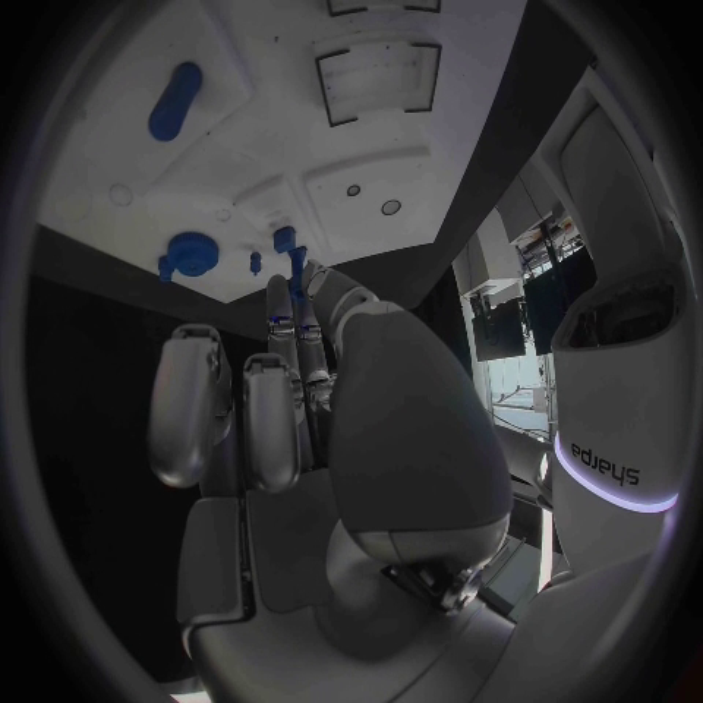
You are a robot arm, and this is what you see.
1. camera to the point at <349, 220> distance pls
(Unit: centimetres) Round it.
20cm
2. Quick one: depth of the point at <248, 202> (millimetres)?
148mm
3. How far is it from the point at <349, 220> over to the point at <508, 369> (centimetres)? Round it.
413cm
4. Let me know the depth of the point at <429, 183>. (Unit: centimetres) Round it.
17cm
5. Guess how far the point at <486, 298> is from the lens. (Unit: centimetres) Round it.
161cm
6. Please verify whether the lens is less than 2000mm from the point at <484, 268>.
Yes
